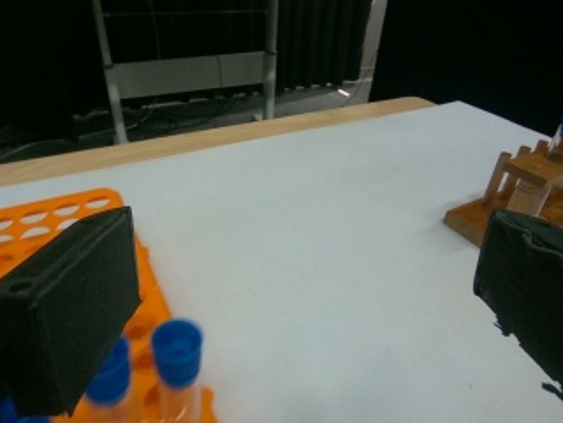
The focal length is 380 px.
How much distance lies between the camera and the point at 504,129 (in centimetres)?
60.6

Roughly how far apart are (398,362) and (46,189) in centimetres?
36.6

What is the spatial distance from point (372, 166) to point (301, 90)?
220.2 cm

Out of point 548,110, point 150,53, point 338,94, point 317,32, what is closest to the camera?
point 548,110

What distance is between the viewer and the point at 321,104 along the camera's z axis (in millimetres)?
2358

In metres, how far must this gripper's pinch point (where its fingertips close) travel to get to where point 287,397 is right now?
0.15

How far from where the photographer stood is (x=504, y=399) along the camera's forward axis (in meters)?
0.24

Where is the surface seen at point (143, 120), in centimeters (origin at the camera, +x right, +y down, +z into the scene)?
(-73.1, -48.0, 199.0)

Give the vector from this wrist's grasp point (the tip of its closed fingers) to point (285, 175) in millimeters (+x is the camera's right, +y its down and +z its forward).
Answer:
(-2, -48, 328)

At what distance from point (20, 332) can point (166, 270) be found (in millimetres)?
255

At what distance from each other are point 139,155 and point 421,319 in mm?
387

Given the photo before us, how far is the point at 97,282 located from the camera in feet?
0.24

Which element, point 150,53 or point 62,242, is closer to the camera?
point 62,242

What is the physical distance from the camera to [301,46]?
236.0 centimetres

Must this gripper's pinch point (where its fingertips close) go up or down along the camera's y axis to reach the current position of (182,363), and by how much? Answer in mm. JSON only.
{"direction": "down", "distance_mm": 39}

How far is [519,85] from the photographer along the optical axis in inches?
43.69

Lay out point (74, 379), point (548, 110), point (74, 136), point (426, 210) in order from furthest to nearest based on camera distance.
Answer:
point (74, 136) → point (548, 110) → point (426, 210) → point (74, 379)

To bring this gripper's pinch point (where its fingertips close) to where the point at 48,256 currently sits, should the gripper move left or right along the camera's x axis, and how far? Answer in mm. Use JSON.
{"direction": "left", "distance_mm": 49}

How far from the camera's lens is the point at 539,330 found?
0.07 m

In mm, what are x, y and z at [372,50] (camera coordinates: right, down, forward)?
(637, -1136, 2698)

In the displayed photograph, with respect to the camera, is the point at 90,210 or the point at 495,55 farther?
the point at 495,55

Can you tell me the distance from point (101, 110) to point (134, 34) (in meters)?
0.48

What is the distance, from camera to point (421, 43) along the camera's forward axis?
1.38m

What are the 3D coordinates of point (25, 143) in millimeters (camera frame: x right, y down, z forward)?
(-1186, -314, 1717)

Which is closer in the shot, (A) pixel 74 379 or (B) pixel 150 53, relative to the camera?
(A) pixel 74 379

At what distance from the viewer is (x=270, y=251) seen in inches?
13.09

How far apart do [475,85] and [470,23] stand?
0.19m
